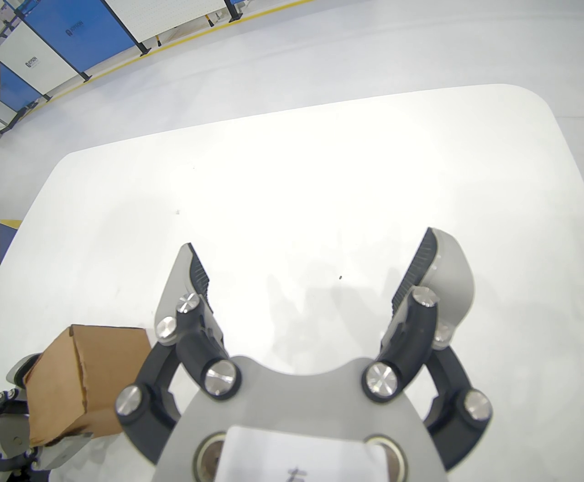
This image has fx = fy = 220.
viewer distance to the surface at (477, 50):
121.5 cm
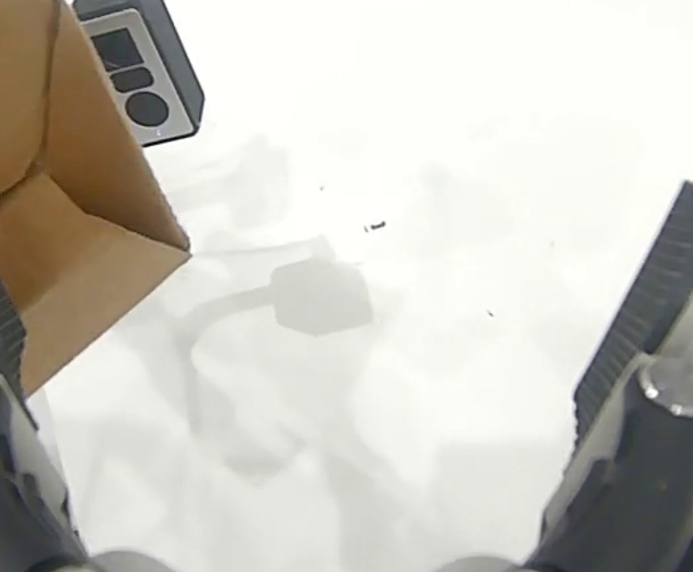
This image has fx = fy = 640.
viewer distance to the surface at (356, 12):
41.8 cm
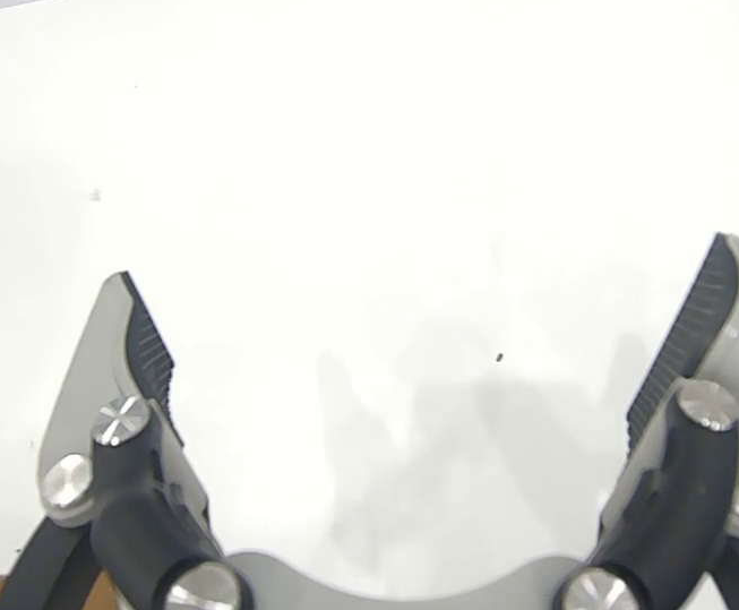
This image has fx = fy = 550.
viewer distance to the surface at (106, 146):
33.6 cm
